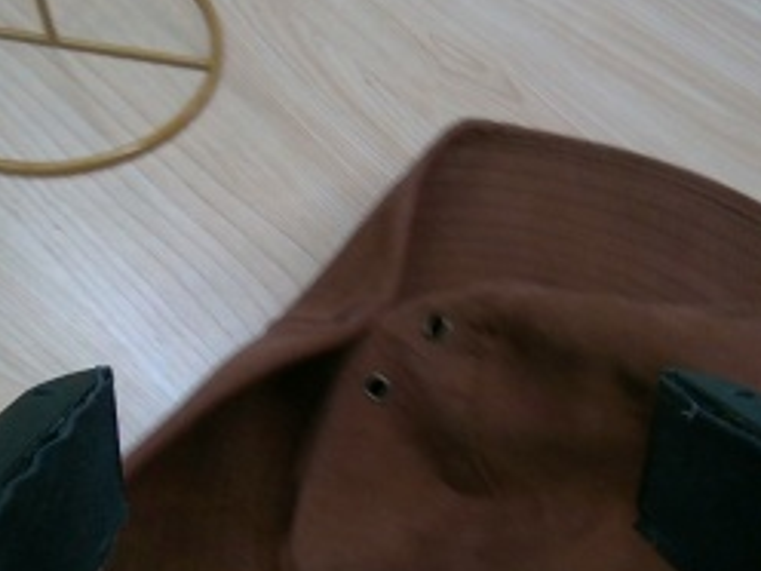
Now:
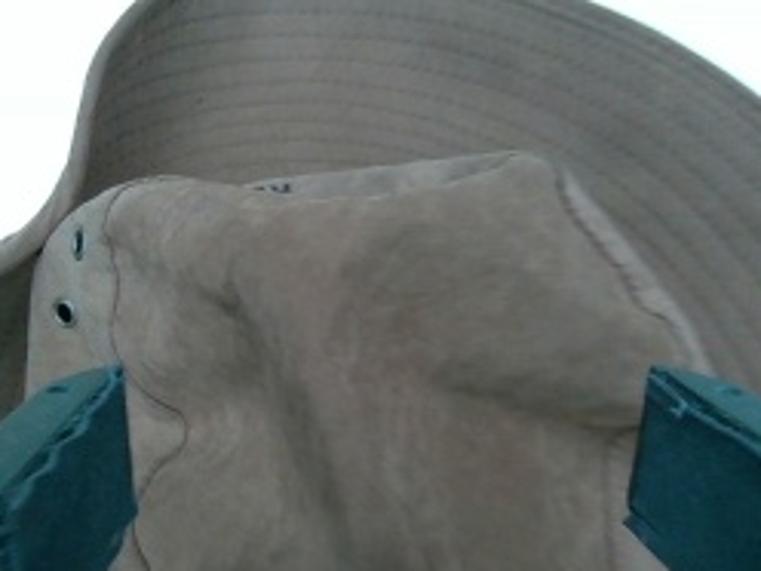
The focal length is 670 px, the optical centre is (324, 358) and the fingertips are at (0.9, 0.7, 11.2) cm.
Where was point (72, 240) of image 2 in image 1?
[425, 325]
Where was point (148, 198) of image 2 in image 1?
[541, 296]
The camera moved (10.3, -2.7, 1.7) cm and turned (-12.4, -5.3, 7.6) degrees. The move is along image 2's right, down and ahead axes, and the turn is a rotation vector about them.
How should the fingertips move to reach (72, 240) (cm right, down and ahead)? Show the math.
Match in image 1: (425, 325)
Lens distortion: small
Without the rotation = (425, 325) rotated by (12.4, 5.3, -7.6) degrees = (479, 156)
Disparity in x = 479 - 72 = 407 px
Pixels from centre = 479 - 324 = 155 px
Depth = (focal length × move right - pixels from centre × move ahead) / disparity = (670 × 10.3 - 155 × 1.7) / 407 = (6901 - 263.5) / 407 = 6637.5 / 407 = 16.3 cm
Right of the camera = (x - centre x) × depth / focal length = (72 - 324) × 16.3 / 670 = -6.1 cm
Down from the camera = (y - centre y) × depth / focal length = (240 - 358) × 16.3 / 670 = -2.9 cm
Offset = (right, down, depth) - fingertips = (-6.1, -2.9, 16.3) - (0.9, 0.7, 11.2) = (-7.0, -3.6, 5.1) cm
Is that point where the fingertips would close? no
